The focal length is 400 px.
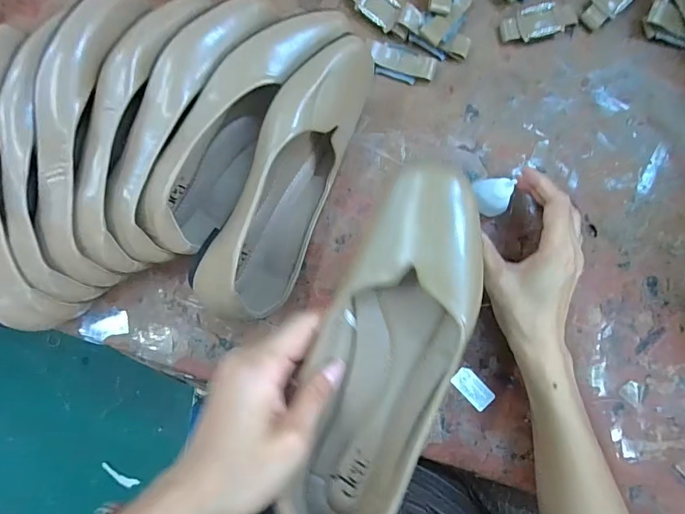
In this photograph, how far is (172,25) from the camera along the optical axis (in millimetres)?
315

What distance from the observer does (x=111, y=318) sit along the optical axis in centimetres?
37.5

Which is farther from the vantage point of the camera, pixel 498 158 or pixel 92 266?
pixel 498 158

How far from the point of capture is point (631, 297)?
345 mm

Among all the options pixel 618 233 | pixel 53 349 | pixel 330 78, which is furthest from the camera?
pixel 53 349

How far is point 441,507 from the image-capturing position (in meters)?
0.363

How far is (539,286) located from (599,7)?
0.878 ft

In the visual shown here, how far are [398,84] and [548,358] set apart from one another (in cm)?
26.9

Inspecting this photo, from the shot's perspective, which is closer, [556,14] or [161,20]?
[161,20]

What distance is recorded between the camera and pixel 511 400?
34.9 cm

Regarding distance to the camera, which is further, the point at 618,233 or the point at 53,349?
the point at 53,349

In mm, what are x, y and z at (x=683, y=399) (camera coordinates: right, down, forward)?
(310, 130, 339)

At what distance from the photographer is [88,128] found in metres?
0.303

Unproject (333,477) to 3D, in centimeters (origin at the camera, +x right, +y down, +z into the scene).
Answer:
(-0.5, 14.3, 25.5)

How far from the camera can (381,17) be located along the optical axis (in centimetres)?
36.4

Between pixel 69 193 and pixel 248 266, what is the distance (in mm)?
136

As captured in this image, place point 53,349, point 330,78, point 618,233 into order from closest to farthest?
point 330,78
point 618,233
point 53,349

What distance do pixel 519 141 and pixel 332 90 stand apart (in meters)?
0.183

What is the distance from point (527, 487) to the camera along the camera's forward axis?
335 millimetres

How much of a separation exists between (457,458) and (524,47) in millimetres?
377

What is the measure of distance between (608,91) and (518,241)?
0.163 m

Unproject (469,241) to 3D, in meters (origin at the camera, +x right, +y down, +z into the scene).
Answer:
(0.075, -0.009, 0.231)

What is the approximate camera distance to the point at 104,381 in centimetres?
111.8
